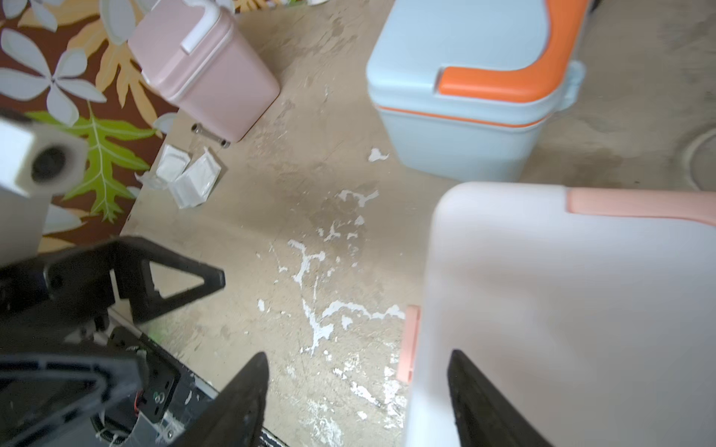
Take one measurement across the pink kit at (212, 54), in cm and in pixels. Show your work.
Physical size ≈ 15.1 cm
Edges: (172, 102), (236, 26)
Apparent size = √((236 - 172)² + (102 - 26)²) = 99 px
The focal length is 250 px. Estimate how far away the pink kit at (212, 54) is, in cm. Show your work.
Depth = focal length × physical size / apparent size = 250 × 15.1 / 99 = 38.1 cm
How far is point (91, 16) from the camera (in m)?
0.518
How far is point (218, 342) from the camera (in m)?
0.392
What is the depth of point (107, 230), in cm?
60.3
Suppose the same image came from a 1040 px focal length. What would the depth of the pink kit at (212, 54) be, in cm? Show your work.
Depth = focal length × physical size / apparent size = 1040 × 15.1 / 99 = 158.6 cm
